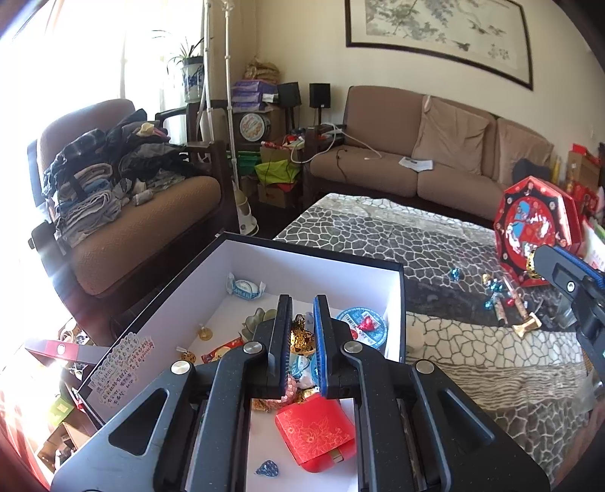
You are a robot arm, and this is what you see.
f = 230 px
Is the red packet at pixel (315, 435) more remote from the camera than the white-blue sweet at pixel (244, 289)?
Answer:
no
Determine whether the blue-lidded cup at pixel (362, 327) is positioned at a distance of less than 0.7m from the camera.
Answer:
yes
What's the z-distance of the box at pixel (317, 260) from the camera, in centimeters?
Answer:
About 34cm from the camera.
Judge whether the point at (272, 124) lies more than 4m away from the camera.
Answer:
no
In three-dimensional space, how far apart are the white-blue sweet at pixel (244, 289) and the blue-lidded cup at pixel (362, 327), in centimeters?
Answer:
Straight line: 20cm.
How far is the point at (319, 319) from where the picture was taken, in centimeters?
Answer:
It's about 10cm away.
